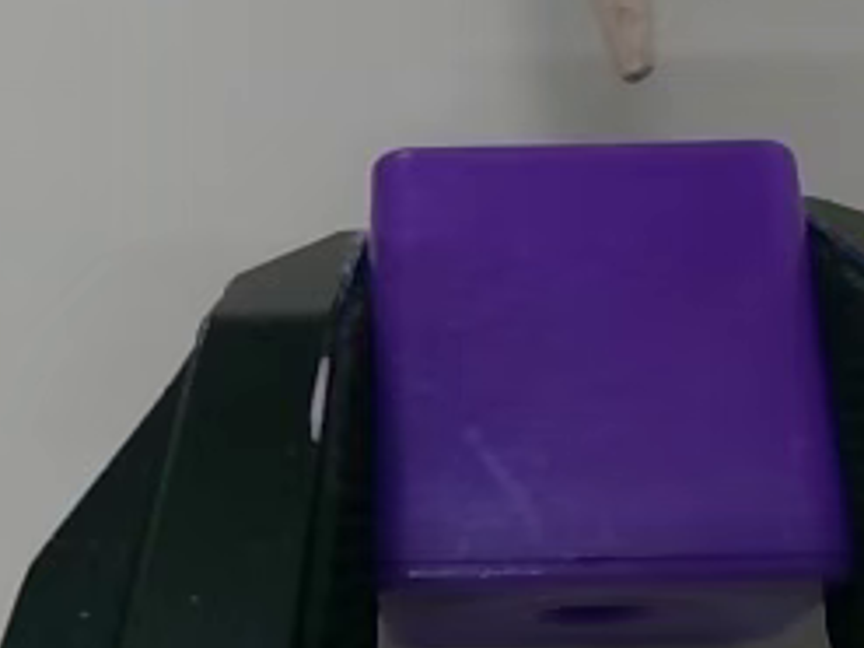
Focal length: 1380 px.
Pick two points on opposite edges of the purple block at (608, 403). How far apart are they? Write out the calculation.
True size ≈ 3.3 cm
Edge pixels: (600, 149), (616, 647)
Size in the image = sqrt((616 - 600)^2 + (647 - 149)^2) = 498 px
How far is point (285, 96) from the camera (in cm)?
11.8
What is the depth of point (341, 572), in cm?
6.7
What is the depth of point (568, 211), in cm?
8.6
